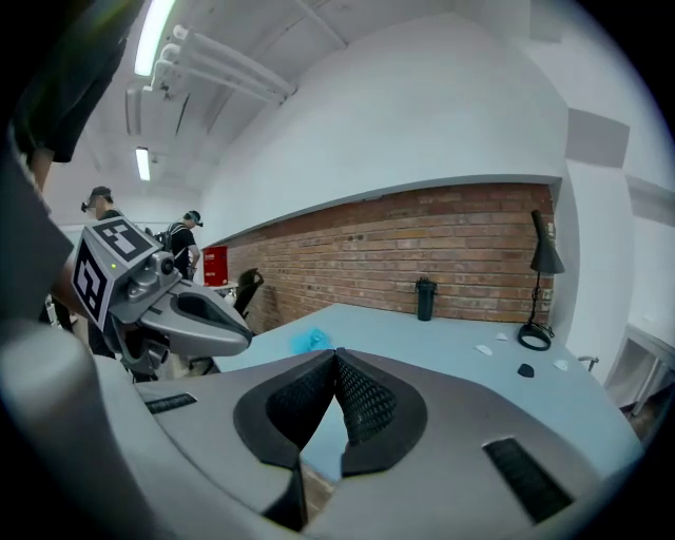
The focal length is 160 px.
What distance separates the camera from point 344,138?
821 millimetres

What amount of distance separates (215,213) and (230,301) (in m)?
2.071

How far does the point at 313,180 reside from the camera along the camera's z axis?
98.1 centimetres

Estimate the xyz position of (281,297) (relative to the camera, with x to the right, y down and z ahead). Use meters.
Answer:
(-0.563, 0.283, 1.501)

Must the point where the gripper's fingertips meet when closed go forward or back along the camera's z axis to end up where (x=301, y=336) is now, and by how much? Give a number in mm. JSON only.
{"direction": "forward", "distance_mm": 436}

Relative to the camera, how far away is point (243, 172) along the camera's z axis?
163.4 centimetres

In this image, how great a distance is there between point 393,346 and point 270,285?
1415 mm

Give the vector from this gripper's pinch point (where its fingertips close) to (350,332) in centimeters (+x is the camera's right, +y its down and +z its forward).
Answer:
(6.0, 22.1, 55.0)

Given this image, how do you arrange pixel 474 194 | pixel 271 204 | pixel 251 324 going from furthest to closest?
pixel 251 324, pixel 271 204, pixel 474 194

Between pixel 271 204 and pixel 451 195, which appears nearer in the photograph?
pixel 451 195

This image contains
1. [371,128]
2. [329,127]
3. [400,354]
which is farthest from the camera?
[329,127]

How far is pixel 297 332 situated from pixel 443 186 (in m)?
1.001

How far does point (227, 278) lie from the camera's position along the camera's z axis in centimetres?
191.4

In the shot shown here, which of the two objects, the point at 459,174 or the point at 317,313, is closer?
the point at 459,174

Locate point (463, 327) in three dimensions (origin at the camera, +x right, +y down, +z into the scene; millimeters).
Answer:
(560, 261, 581)

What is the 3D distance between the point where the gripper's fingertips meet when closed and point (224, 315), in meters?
0.119

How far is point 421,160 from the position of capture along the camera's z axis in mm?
603

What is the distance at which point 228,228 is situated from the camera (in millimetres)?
1926

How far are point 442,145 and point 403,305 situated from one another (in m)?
0.832

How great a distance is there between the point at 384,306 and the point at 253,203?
1572 millimetres

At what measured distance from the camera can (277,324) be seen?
1.581 m

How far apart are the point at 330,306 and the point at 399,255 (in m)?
0.538

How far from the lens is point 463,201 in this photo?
2.047 feet

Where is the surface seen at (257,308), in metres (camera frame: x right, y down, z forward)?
(-0.996, 0.487, 1.819)

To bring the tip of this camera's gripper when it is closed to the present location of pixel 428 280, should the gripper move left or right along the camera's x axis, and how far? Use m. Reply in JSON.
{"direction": "right", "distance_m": 0.440}

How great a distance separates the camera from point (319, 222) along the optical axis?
1153 mm

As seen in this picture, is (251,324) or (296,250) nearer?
(296,250)
